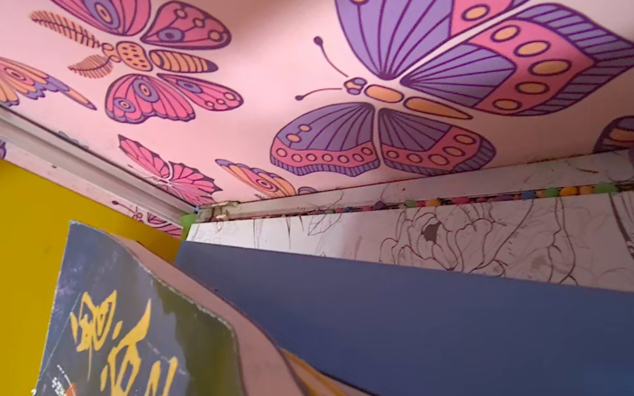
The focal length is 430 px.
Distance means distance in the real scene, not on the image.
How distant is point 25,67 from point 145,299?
39.4cm

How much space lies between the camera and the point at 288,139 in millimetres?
392

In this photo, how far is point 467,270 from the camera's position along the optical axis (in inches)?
11.39

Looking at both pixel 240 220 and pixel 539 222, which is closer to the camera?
pixel 539 222

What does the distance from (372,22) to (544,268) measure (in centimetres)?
16.4

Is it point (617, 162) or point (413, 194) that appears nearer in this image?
point (617, 162)

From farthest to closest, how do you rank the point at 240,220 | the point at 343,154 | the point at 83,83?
1. the point at 240,220
2. the point at 83,83
3. the point at 343,154

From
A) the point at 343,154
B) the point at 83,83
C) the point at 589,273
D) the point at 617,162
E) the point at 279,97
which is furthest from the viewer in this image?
the point at 83,83

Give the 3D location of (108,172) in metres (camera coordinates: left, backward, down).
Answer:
(0.299, -0.597, -0.033)

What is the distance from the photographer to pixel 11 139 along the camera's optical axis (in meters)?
0.536

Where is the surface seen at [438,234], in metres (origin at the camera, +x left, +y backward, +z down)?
(-0.087, -0.319, 0.026)

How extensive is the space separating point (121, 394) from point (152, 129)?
0.368 m

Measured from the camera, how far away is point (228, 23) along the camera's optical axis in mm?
284

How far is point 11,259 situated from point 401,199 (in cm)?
27.9

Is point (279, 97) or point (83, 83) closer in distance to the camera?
point (279, 97)

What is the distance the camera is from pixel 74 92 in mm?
440

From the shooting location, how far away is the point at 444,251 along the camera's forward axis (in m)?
0.308

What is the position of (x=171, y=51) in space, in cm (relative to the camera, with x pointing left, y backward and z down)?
(11.2, -32.8, -10.3)

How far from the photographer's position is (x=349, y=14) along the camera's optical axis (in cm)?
24.9

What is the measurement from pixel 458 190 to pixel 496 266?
0.237 ft

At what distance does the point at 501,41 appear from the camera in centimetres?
23.6

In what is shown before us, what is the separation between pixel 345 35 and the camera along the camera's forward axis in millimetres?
263

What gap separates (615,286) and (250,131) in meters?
0.292
